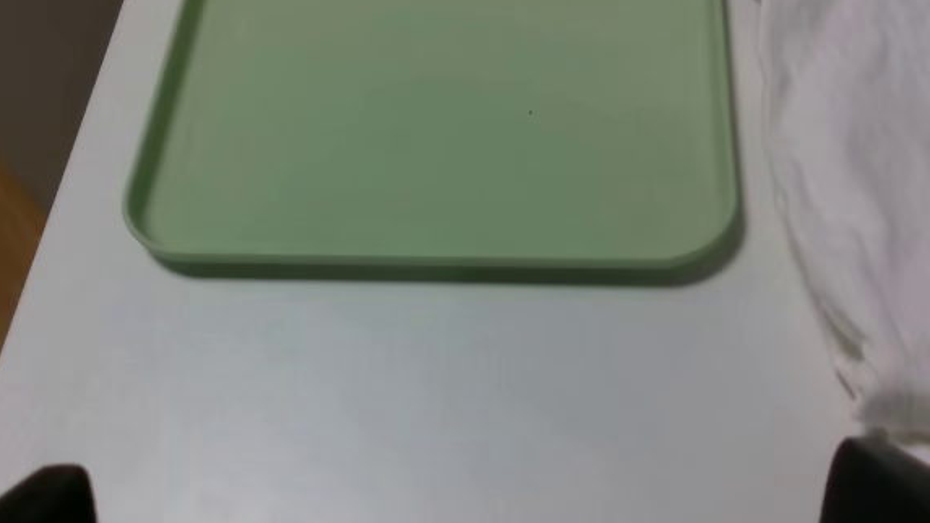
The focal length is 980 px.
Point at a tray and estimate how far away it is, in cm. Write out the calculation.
Location: (443, 70)
Edges: (159, 85), (727, 85)
Span in the image = 727 - 159 = 568 px
Actual span ≈ 25.5 cm
Distance = focal length · actual span / span in the image = 980 · 25.5 / 568 = 44.0 cm
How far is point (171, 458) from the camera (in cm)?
36.9
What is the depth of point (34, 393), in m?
0.390
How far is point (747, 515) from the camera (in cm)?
33.2
